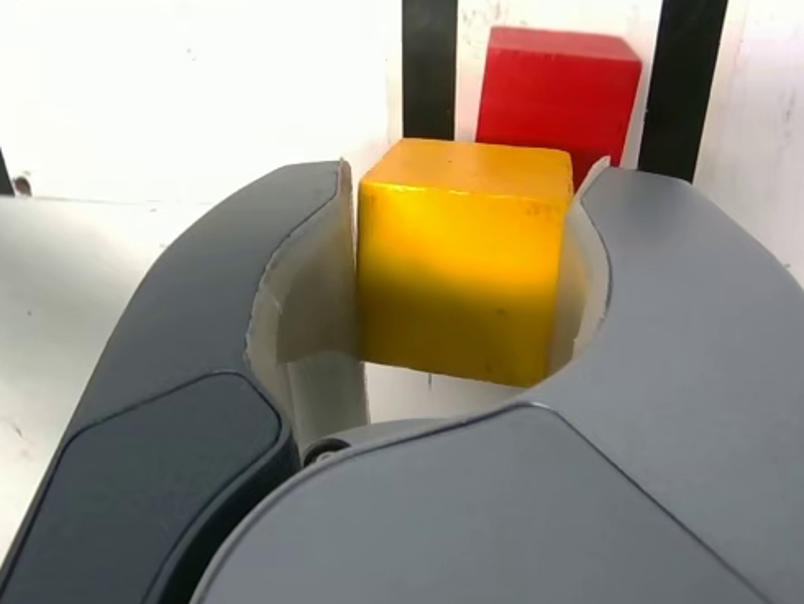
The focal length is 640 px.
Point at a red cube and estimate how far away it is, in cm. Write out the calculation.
Location: (558, 91)
Opposite edges: (481, 94), (628, 116)
Span in pixels = √((628 - 481)² + (116 - 94)²) = 149 px
Real span ≈ 3.9 cm
Distance from the camera = focal length × real span / span in pixels = 640 × 3.9 / 149 = 16.8 cm
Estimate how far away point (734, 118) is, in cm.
20.2
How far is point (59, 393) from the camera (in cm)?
32.2
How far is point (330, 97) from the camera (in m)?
0.228
